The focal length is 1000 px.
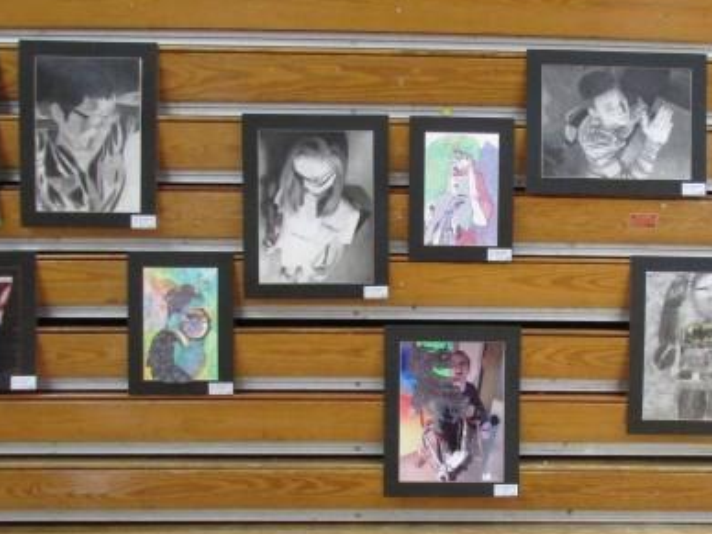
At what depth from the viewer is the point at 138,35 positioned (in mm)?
3327

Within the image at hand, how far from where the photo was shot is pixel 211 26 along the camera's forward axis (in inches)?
129

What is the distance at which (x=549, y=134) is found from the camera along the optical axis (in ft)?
10.3

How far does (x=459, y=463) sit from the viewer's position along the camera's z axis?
3186mm

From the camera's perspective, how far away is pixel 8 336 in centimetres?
334

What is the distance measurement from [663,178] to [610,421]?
799 millimetres

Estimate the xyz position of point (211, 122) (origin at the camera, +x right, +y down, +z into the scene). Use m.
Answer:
(-0.44, -0.45, 3.27)

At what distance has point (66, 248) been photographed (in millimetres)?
3367

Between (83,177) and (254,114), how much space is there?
58 cm

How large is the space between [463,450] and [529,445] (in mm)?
219

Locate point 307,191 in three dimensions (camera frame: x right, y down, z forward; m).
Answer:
(-0.14, -0.23, 3.22)

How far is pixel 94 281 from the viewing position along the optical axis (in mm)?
3326

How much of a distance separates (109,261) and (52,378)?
1.38ft

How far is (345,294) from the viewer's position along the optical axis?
10.5 feet

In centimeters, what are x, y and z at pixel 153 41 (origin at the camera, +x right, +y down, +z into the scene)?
(-62, -71, 330)

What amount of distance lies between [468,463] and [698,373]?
2.61 feet

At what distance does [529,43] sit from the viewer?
320 cm

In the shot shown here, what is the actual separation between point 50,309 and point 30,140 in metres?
0.53
